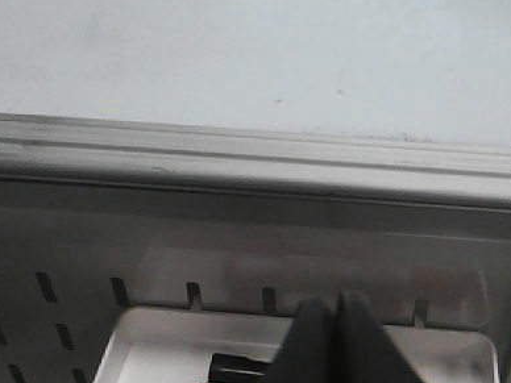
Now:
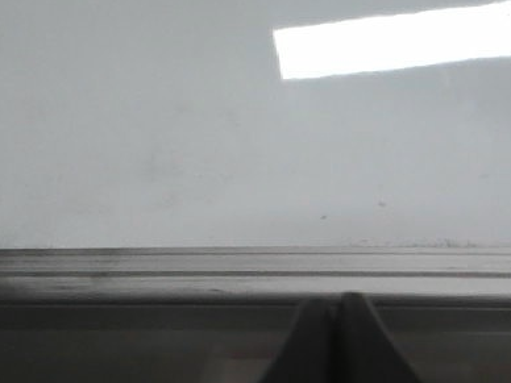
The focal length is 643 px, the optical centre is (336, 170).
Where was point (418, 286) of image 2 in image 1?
[371, 177]
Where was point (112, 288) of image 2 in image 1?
[45, 158]
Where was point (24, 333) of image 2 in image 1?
out of view
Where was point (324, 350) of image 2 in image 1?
on the gripper
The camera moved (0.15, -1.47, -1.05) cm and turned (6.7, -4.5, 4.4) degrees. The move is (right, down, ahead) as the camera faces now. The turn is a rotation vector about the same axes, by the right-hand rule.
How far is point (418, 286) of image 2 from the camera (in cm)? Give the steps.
Match in image 1: (371, 177)
Lens distortion: small
With the camera's turn undone = (371, 177) rotated by (-6.7, 4.5, -4.4) degrees = (426, 248)
Parallax in y = 248 - 286 = -38 px
Pixels from centre = 248 - 170 = 78 px
Depth = (focal length * move down - pixels from centre * move ahead) / parallax = (643 * (-1.47) - 78 * (-1.05)) / (-38) = (-945.21 - (-81.9)) / (-38) = -863.31 / (-38) = 22.7 cm
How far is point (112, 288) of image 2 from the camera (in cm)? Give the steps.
Match in image 1: (45, 158)
Lens distortion: small
With the camera's turn undone = (45, 158) rotated by (-6.7, 4.5, -4.4) degrees = (105, 253)
Parallax in y = 253 - 288 = -35 px
Pixels from centre = 253 - 170 = 83 px
Depth = (focal length * move down - pixels from centre * move ahead) / parallax = (643 * (-1.47) - 83 * (-1.05)) / (-35) = (-945.21 - (-87.15)) / (-35) = -858.06 / (-35) = 24.5 cm
